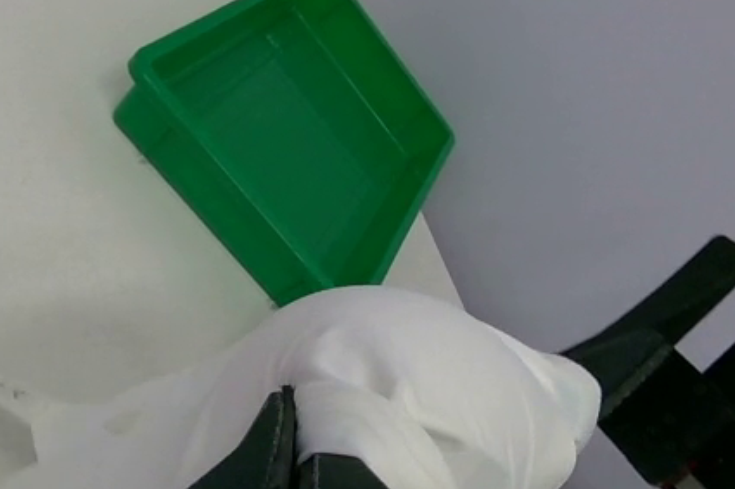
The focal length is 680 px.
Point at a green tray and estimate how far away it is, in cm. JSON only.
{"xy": [279, 114], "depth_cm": 65.6}
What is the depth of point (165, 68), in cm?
50.0
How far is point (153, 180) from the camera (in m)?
0.500
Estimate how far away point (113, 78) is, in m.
0.508
